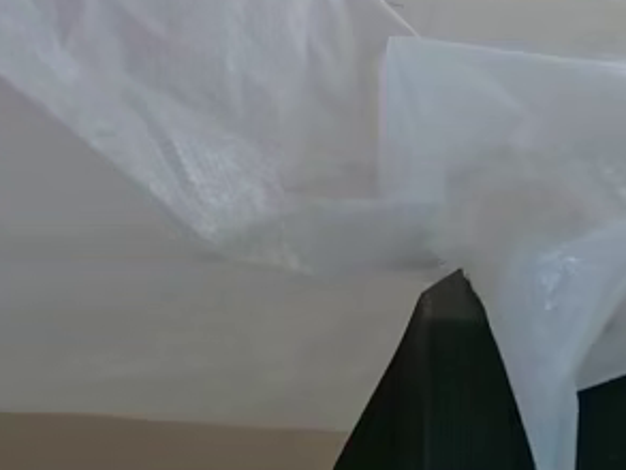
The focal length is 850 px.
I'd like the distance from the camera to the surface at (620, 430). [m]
Maybe 0.062 metres.

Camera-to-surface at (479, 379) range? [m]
Approximately 0.066 metres.

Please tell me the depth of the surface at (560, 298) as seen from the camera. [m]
Around 0.070 metres.

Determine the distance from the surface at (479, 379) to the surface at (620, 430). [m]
I get 0.011 metres.

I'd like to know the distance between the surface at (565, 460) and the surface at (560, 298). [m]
~0.015 metres

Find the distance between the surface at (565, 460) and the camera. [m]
That's 0.061 metres.

